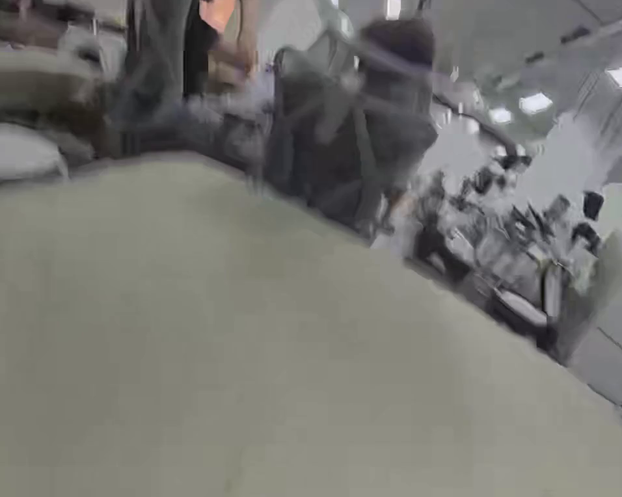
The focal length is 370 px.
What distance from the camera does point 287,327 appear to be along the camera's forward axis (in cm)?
46.8

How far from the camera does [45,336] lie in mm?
269

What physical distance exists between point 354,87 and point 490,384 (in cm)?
83.2

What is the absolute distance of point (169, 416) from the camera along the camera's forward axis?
0.846 ft

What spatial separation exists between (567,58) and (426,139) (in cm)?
677.3

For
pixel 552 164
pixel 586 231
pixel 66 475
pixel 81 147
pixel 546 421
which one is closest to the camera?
pixel 66 475

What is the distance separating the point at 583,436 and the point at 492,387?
288mm

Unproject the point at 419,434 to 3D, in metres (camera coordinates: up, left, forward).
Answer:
(-0.207, -0.122, 0.367)

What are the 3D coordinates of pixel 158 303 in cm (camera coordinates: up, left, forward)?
(-5.4, 17.1, 39.3)

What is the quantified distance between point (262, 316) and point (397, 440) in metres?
0.23

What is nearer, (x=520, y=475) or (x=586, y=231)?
(x=520, y=475)

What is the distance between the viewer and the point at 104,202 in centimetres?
57.8

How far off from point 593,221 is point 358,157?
285.0cm

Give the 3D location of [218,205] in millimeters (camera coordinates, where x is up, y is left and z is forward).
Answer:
(101, 205, 818)

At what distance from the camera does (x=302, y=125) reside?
3.770 feet

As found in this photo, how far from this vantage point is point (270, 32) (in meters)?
6.01

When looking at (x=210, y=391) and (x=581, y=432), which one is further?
(x=581, y=432)

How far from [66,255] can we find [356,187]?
92.7 cm

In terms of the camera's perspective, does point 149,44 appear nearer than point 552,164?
Yes

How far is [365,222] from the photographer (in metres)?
1.27

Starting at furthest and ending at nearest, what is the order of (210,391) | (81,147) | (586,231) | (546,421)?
(586,231) > (81,147) > (546,421) > (210,391)

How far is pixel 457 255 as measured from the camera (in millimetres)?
3707

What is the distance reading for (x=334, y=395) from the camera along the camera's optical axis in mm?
373
